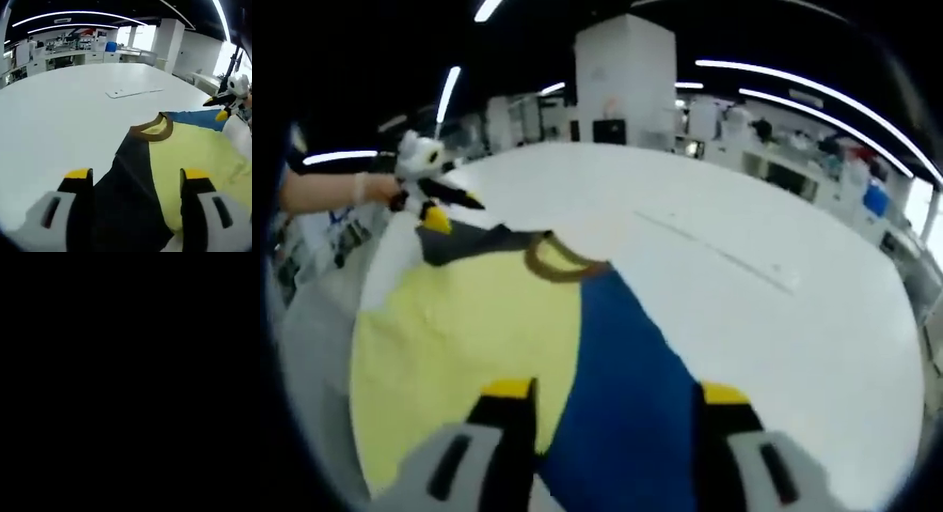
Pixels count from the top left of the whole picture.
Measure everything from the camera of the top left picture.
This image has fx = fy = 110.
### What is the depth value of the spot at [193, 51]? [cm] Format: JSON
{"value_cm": 332}

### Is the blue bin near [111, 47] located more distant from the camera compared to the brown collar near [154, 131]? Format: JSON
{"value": true}

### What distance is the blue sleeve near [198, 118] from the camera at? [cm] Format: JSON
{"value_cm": 34}

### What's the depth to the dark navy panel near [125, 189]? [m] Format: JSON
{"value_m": 0.15}

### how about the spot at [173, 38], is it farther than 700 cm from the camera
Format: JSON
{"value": false}

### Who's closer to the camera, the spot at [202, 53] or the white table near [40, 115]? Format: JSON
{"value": "white table near [40, 115]"}

